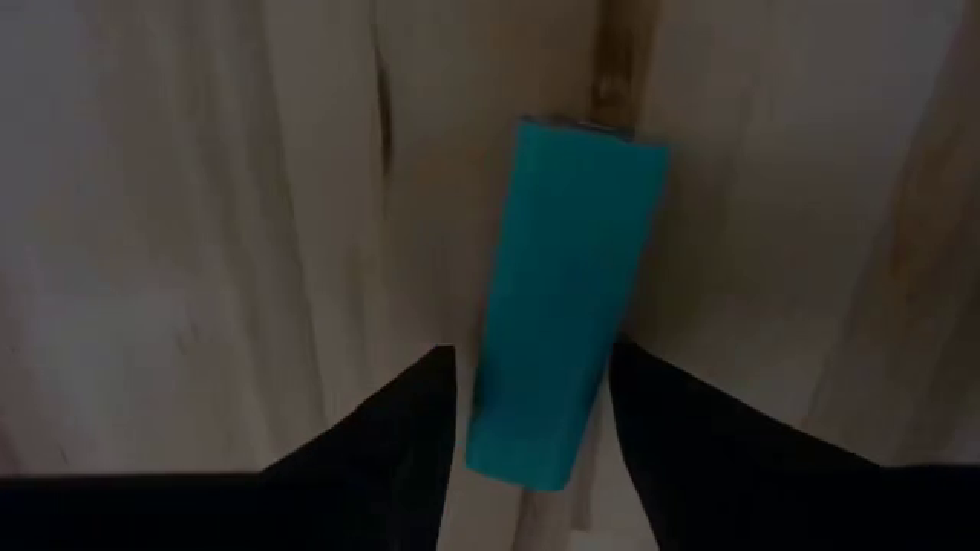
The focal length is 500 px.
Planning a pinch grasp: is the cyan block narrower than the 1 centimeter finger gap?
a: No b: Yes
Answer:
a
